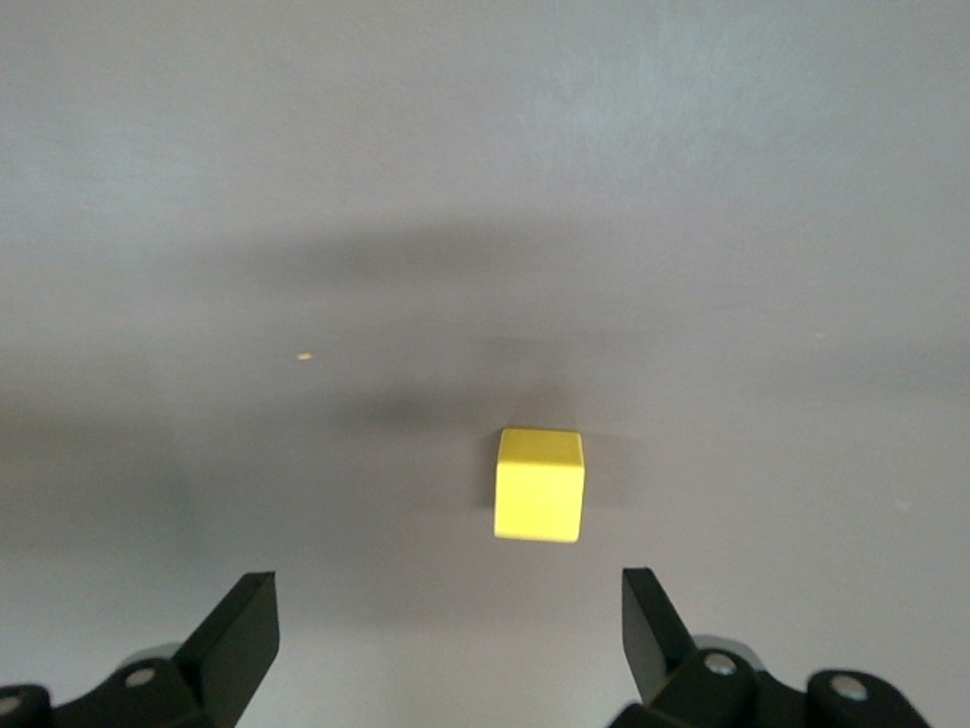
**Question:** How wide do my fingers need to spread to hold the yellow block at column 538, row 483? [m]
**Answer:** It's about 0.050 meters across.

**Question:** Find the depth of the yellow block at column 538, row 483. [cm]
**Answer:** About 32.8 centimeters.

